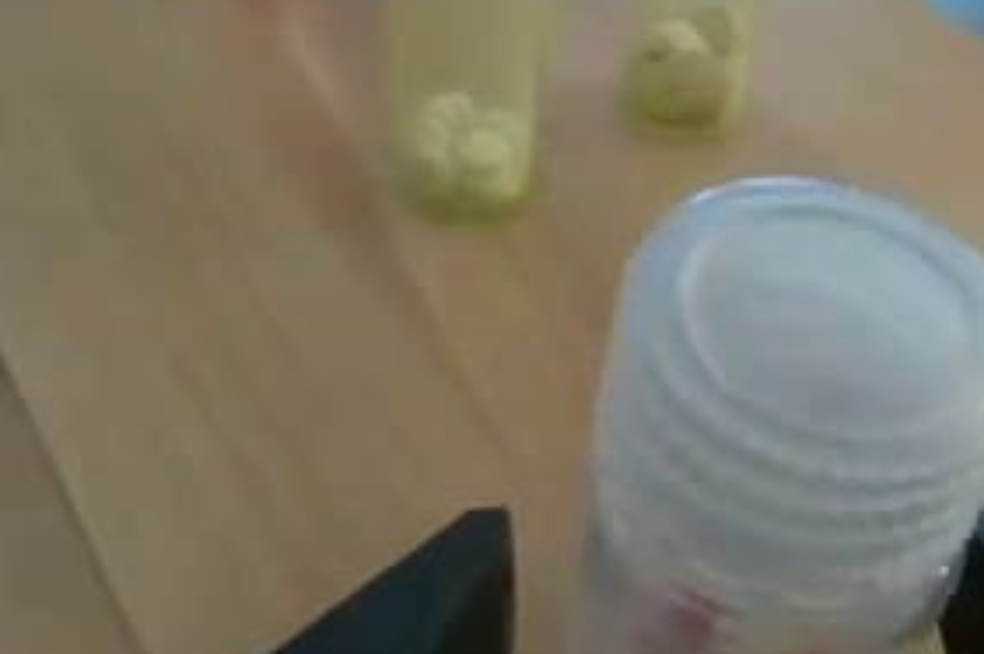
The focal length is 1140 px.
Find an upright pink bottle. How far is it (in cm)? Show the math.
Position in the image: (807, 498)
Edges: (593, 471), (962, 555)
Size in pixels = √((962 − 593)² + (555 − 471)²) = 378 px
Actual size ≈ 3.0 cm
Depth = focal length × actual size ÷ size in pixels = 1140 × 3.0 ÷ 378 = 9.0 cm
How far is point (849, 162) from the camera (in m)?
0.201
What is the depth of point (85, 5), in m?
0.201
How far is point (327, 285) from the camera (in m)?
0.163
